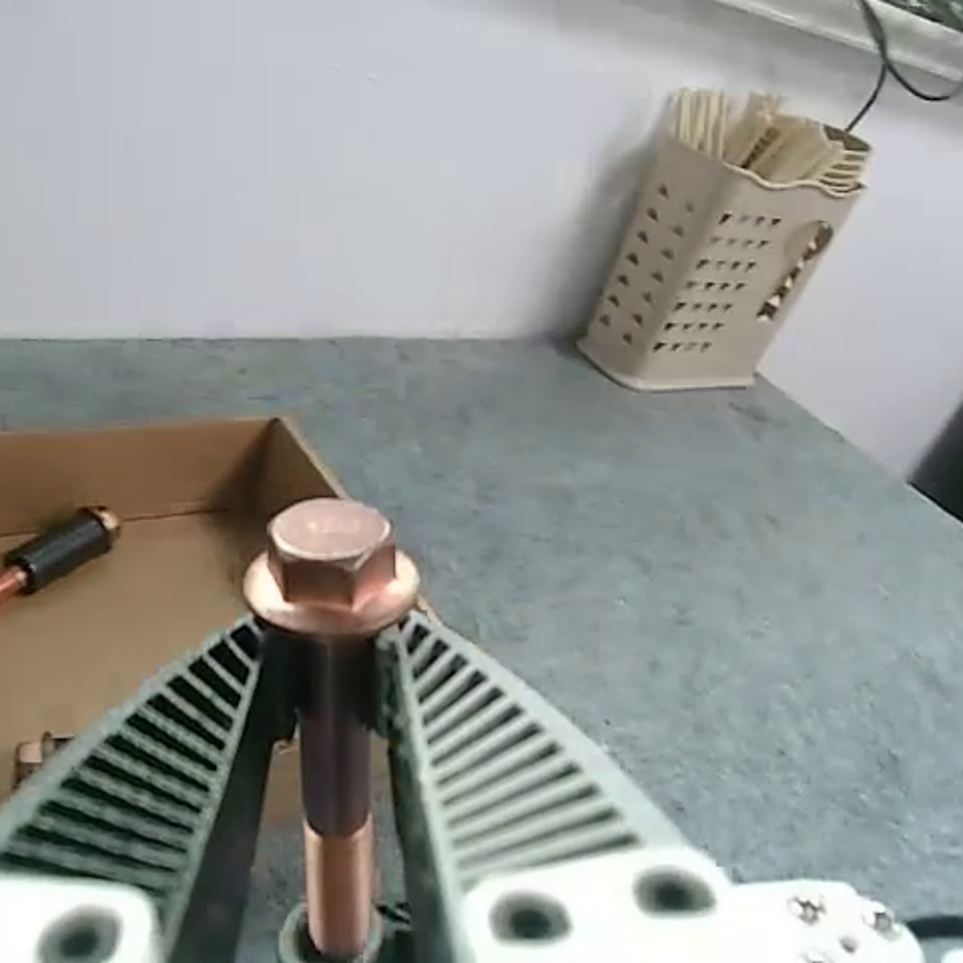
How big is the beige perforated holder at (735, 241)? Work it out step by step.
Actual size: about 15.6 cm
Edge pixels: (670, 388), (756, 178)
Apparent size = sqrt((756 - 670)^2 + (388 - 178)^2) = 227 px
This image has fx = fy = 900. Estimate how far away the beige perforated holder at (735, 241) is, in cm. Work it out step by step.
Depth = focal length * actual size / apparent size = 900 * 15.6 / 227 = 61.9 cm
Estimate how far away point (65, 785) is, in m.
0.090
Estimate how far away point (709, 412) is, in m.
0.655
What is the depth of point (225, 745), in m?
0.097
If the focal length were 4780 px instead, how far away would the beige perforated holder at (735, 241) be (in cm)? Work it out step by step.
Depth = focal length * actual size / apparent size = 4780 * 15.6 / 227 = 328.5 cm
